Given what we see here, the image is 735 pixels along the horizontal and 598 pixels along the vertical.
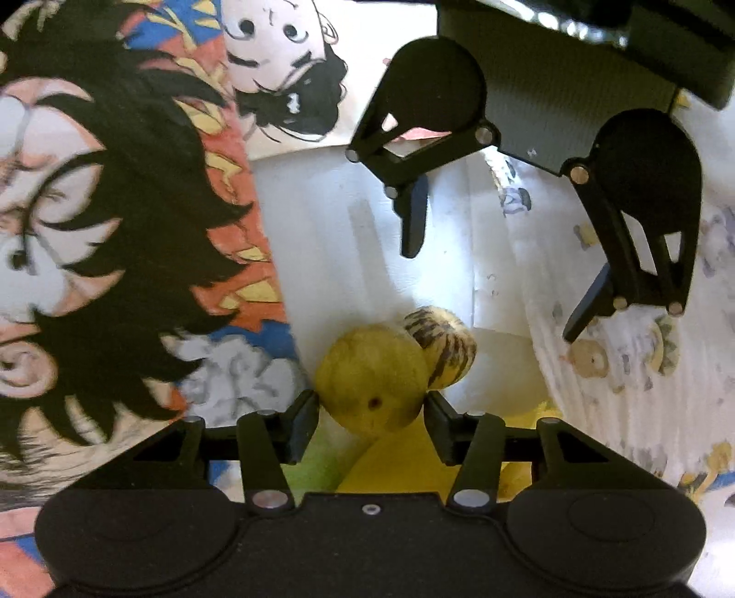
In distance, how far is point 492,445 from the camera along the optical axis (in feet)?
0.253

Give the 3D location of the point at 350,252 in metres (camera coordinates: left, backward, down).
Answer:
(0.011, -0.180, -0.034)

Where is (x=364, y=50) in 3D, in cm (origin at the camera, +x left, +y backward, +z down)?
(0.5, -16.6, -16.5)

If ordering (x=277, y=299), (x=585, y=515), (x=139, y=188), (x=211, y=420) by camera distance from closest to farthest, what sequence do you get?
(x=585, y=515)
(x=139, y=188)
(x=211, y=420)
(x=277, y=299)

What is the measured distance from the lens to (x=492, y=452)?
74 mm

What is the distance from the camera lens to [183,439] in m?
0.075

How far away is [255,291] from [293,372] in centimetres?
4.3

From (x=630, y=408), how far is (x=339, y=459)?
184 millimetres

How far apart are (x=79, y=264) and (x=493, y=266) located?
227mm

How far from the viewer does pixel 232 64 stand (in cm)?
11.1

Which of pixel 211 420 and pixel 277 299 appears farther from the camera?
pixel 277 299

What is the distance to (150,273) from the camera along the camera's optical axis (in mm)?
105

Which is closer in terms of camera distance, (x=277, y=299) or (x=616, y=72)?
(x=616, y=72)

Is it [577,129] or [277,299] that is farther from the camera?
[277,299]

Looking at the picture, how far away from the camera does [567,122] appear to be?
8.7cm

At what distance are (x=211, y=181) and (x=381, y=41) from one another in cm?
15.6

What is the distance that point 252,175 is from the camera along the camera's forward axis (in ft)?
0.430

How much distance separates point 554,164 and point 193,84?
14.2 centimetres

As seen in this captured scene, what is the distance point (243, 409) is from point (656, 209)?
0.587 ft

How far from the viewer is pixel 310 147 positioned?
0.499ft

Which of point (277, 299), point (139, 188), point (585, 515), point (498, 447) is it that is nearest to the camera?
point (585, 515)

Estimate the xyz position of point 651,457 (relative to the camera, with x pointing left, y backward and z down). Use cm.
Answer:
(-19.1, -16.1, 9.6)

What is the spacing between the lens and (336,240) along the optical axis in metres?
0.172
